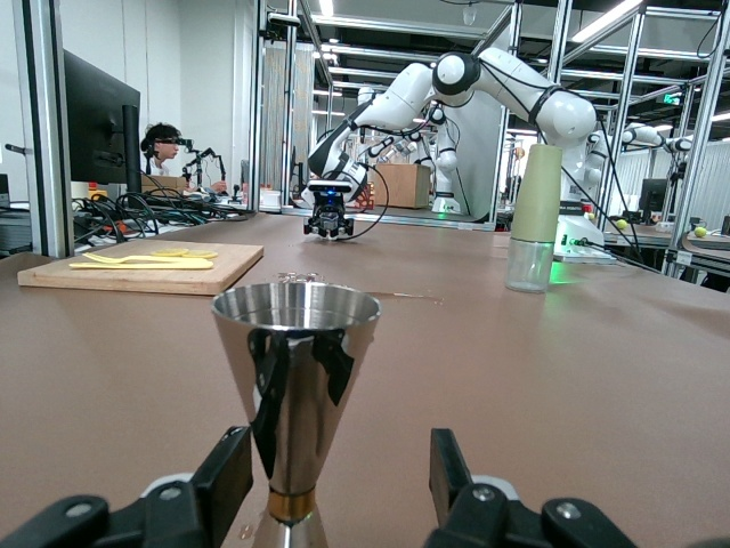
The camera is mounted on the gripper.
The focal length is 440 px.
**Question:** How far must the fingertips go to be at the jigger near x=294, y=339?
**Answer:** Around 0.077 m

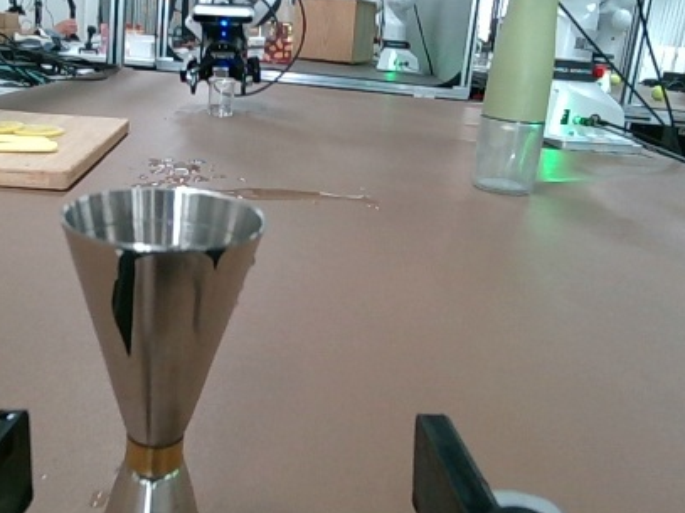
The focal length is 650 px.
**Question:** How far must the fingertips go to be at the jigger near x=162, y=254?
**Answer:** Around 0.056 m

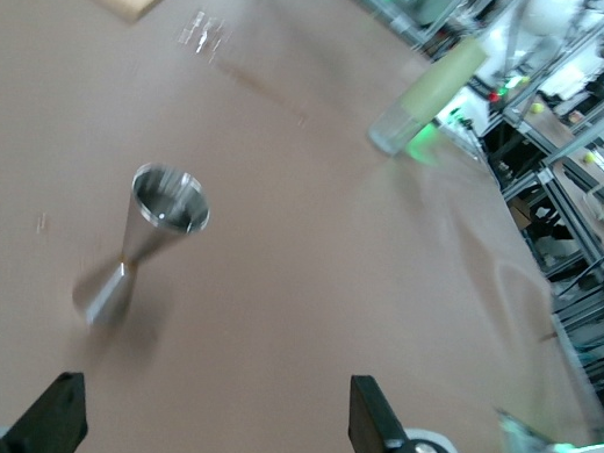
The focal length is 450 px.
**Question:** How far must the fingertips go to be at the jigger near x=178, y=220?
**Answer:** Around 0.127 m

